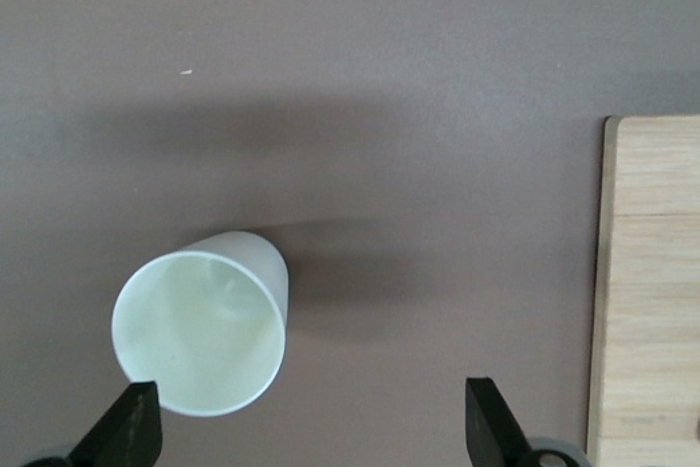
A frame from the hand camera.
The up/down move of the end effector in its own frame that lines it up with the cutting board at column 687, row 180 is 6 centimetres up.
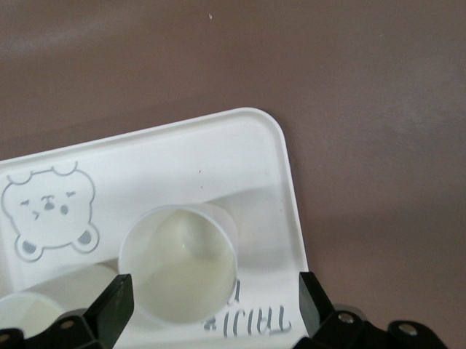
The up/down move of the end effector in its own frame that lines it up with the cream bear-face tray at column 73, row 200 is 2 centimetres up.
